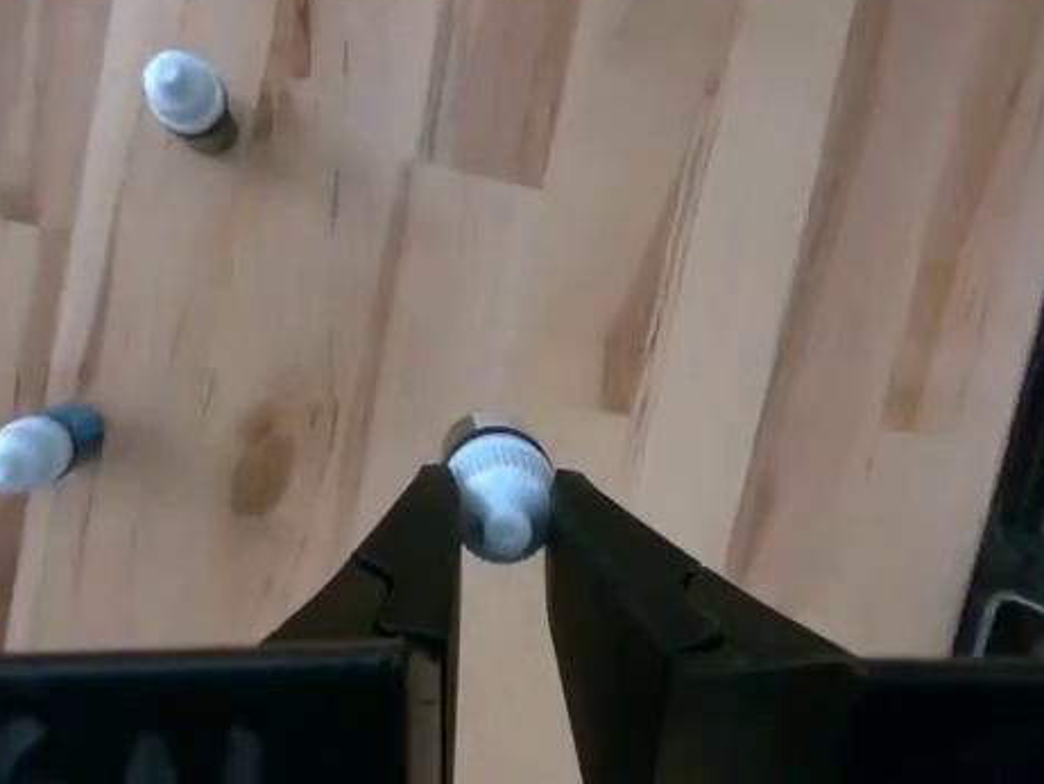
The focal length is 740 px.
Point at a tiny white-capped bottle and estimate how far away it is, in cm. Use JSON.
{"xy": [184, 89], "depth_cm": 17.2}
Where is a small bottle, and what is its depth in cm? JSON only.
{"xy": [37, 447], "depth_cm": 18.1}
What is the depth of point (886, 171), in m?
0.239
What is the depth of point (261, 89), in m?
0.213
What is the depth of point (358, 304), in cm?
22.3
